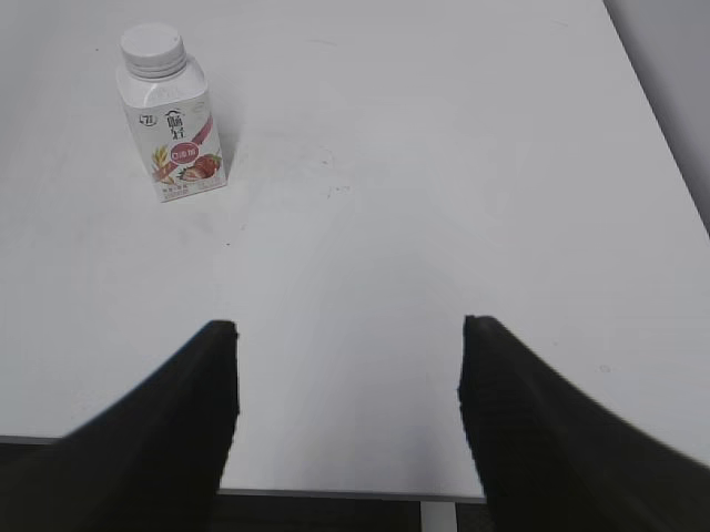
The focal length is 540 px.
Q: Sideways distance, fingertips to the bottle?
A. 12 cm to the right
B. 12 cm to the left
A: B
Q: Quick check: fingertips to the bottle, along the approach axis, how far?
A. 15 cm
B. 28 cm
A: B
